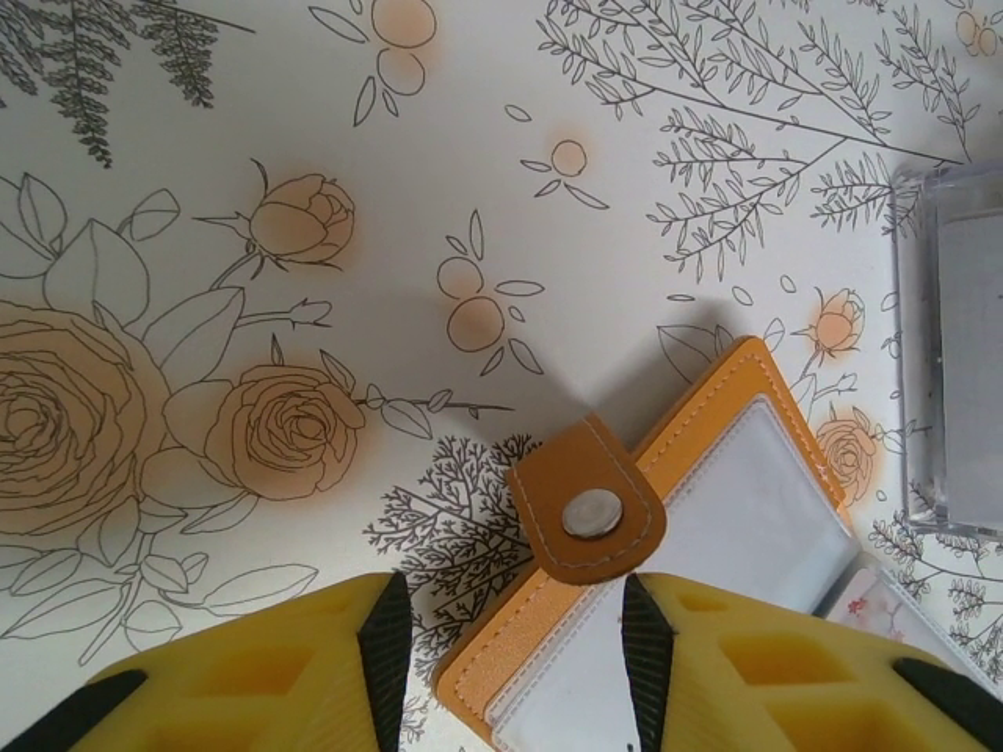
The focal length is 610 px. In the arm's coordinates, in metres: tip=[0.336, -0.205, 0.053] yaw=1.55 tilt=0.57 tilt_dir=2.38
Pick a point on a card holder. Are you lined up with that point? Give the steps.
Card holder: pixel (690, 533)
Where the gripper would land: (444, 534)
Gap right in the image ≈ 0.053 m
Gap up in the image ≈ -0.004 m
Image right, in the arm's axes = (cos(yaw), sin(yaw)) = (cos(1.55), sin(1.55)) = (0.021, 1.000)
Image up, in the arm's axes = (-sin(yaw), cos(yaw)) = (-1.000, 0.021)
Move = gap right × image right + gap up × image up = 0.053 × (0.021, 1.000) + (-0.004) × (-1.000, 0.021) = (0.005, 0.053) m
Goal = tip + move = (0.336, -0.205) + (0.005, 0.053) = (0.341, -0.152) m
Length of the move = √(0.005² + 0.053²) = 0.053 m
Lined up (within 0.02 m)? 0.053 ≥ 0.02, so no
